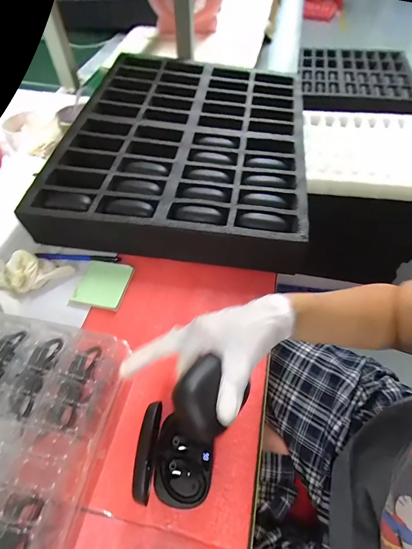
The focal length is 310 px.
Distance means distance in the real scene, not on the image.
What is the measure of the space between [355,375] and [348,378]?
0.052 ft

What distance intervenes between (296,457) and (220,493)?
0.760 ft

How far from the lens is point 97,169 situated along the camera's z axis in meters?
0.525

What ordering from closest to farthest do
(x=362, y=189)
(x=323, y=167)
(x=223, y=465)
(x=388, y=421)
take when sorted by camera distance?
1. (x=223, y=465)
2. (x=388, y=421)
3. (x=362, y=189)
4. (x=323, y=167)

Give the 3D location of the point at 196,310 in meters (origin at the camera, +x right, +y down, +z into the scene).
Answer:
(-0.015, 0.053, 0.453)

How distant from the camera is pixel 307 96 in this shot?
51.66 inches

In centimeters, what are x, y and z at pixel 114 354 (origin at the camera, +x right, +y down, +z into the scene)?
(-10.7, 9.4, 35.9)

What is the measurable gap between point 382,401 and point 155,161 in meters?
0.561

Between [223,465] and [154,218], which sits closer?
[223,465]

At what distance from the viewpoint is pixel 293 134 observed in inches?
23.81

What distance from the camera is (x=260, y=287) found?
48.0 cm

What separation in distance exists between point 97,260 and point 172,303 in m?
0.153

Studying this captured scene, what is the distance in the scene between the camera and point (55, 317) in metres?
0.446

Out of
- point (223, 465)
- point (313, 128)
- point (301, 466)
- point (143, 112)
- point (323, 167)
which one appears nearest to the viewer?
point (223, 465)

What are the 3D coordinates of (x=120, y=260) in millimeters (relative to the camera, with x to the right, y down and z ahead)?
(-141, -24, 510)

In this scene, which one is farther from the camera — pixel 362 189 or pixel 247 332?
pixel 362 189

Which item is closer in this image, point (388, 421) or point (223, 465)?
point (223, 465)

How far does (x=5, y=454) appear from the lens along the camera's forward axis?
0.948 feet

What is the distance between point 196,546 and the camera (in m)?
0.300

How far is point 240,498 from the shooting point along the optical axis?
0.322 meters

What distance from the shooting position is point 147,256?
50.7 cm

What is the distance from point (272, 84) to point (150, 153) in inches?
15.48

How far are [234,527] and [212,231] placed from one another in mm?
344
